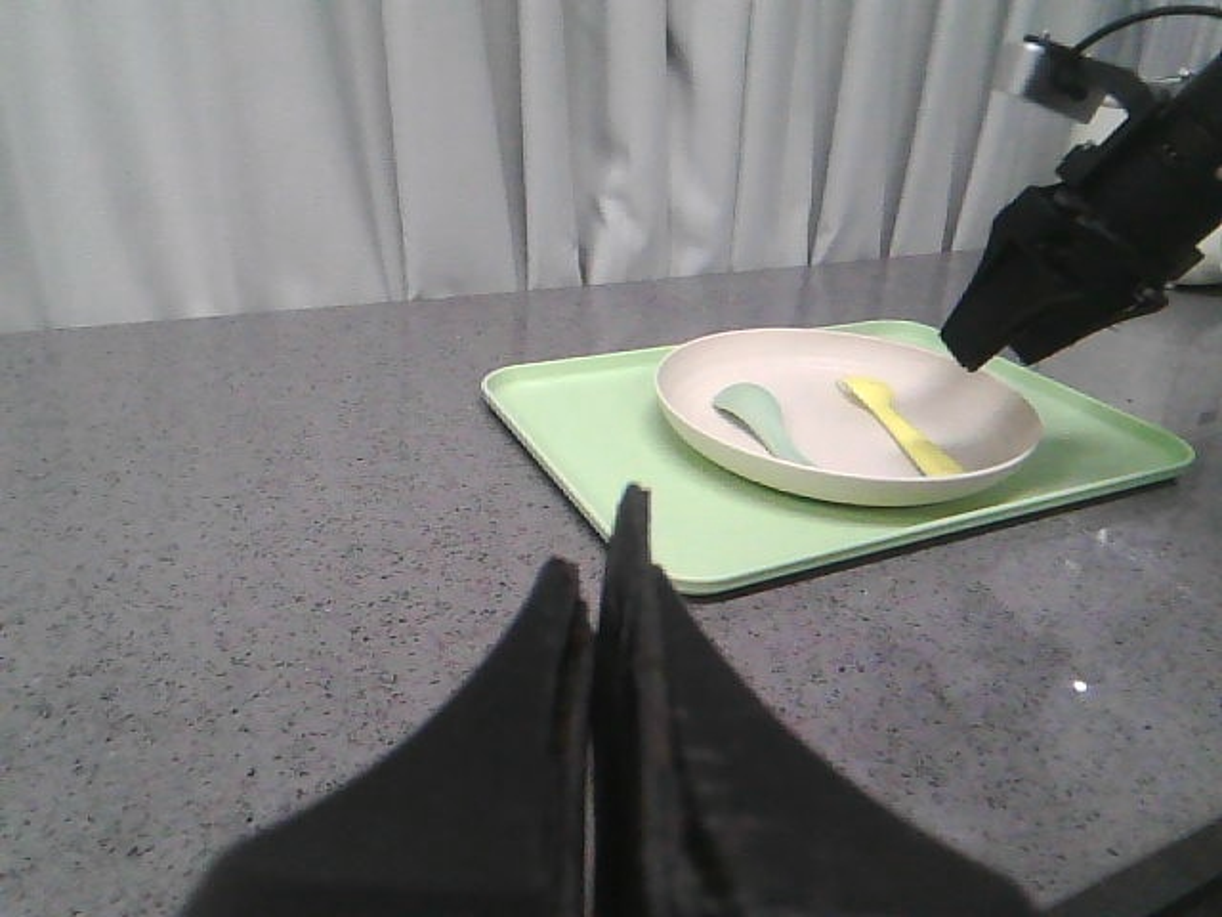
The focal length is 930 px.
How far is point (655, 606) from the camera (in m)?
0.10
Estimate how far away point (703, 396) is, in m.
0.59
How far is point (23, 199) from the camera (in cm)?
65.2
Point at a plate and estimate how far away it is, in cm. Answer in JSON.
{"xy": [969, 411], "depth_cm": 58.9}
